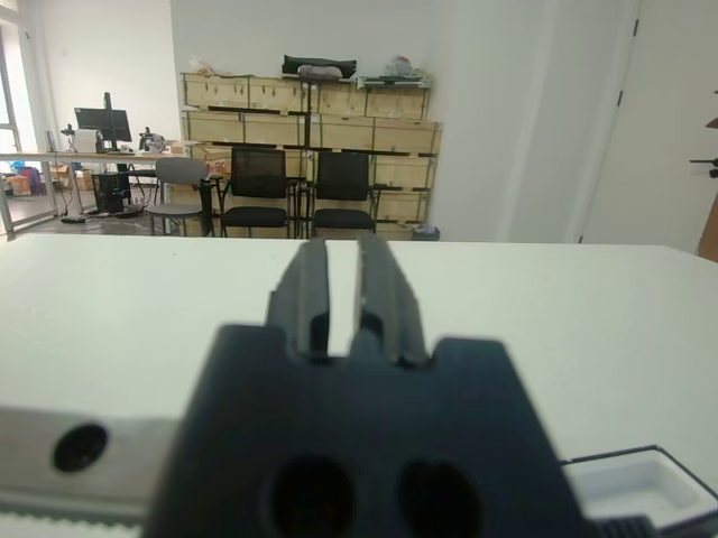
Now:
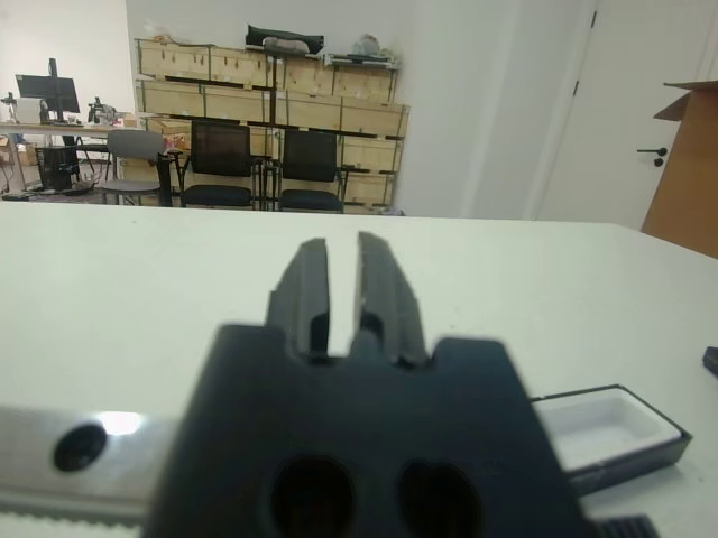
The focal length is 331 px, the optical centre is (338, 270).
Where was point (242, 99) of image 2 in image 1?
[279, 124]
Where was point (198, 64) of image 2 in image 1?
[238, 94]
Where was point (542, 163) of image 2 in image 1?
[586, 175]
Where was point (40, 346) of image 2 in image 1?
[83, 385]
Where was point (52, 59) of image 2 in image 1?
[106, 93]
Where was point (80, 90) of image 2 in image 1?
[131, 121]
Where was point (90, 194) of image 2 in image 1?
[140, 216]
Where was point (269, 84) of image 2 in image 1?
[304, 109]
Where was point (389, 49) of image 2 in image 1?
[422, 69]
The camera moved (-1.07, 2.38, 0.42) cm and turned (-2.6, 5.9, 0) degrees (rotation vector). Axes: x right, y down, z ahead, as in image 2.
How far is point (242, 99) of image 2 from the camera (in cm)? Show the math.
Match in image 1: (279, 124)
Lens distortion: small
With the camera's turn undone = (279, 124) rotated by (2.6, -5.9, 0) degrees = (241, 102)
Disparity in y = 102 - 99 = 3 px, too small to triangulate
Depth by eye ~ 233.7 cm
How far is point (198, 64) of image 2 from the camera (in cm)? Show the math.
Match in image 1: (238, 94)
Lens distortion: small
With the camera's turn undone = (238, 94) rotated by (2.6, -5.9, 0) degrees = (196, 67)
Disparity in y = 67 - 64 = 3 px, too small to triangulate
Depth by eye ~ 227.9 cm
